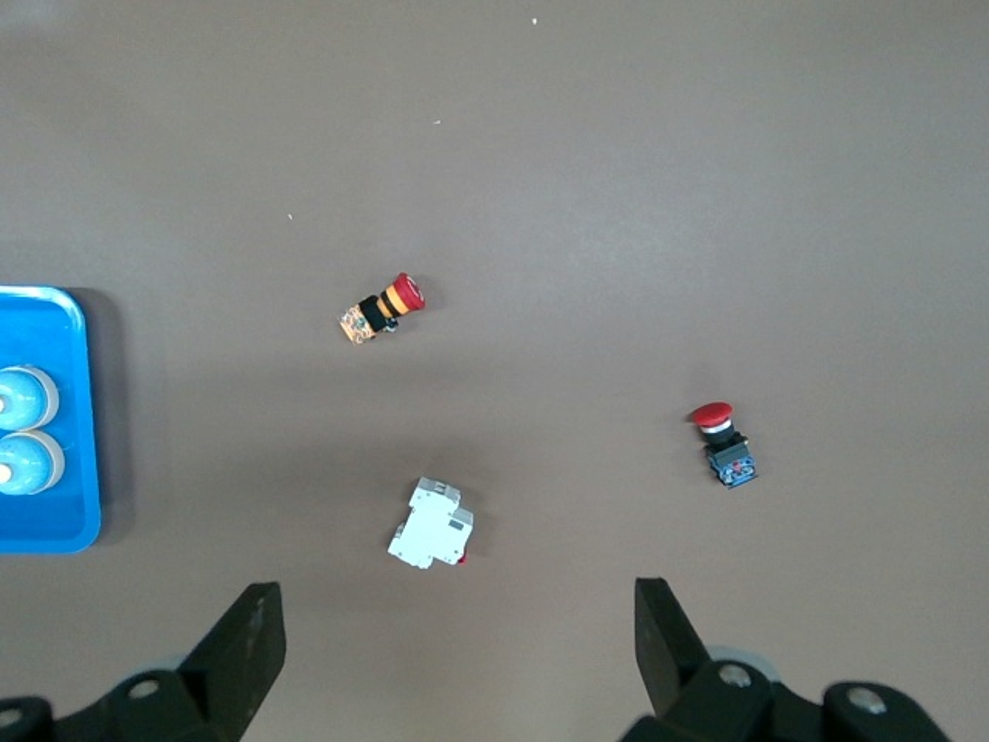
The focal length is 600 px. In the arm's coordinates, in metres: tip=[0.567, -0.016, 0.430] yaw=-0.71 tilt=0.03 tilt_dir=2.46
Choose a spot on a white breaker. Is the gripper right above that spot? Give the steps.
White breaker: pixel (438, 529)
Spot straight below the gripper: (495, 382)
Error right in the image ≈ -0.056 m
Error up in the image ≈ -0.137 m
Image right, in the arm's axes = (cos(yaw), sin(yaw)) = (cos(-0.71), sin(-0.71)) = (0.758, -0.652)
Image up, in the arm's axes = (-sin(yaw), cos(yaw)) = (0.652, 0.758)
Move = error right × image right + error up × image up = -0.056 × (0.758, -0.652) + (-0.137) × (0.652, 0.758) = (-0.132, -0.067) m
New position = tip + move = (0.567, -0.016) + (-0.132, -0.067) = (0.435, -0.083) m
Length of the move = √((-0.132)² + (-0.067)²) = 0.148 m
Lined up (within 0.02 m)? 0.148 ≥ 0.02, so no
